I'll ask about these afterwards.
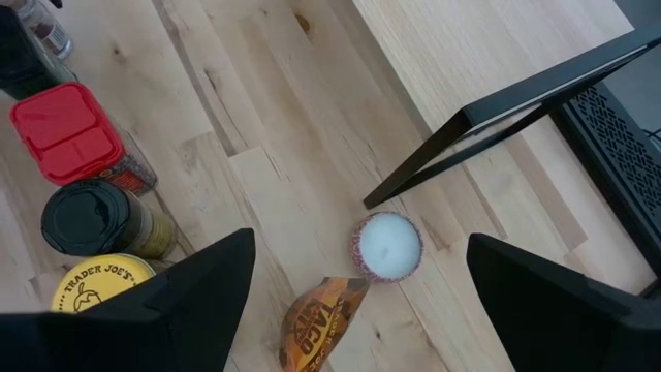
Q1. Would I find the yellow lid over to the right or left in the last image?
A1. left

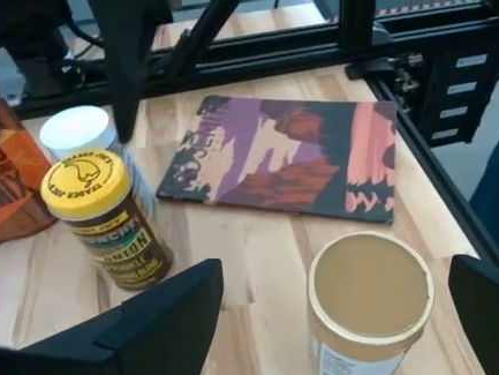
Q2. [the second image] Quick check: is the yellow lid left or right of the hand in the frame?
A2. left

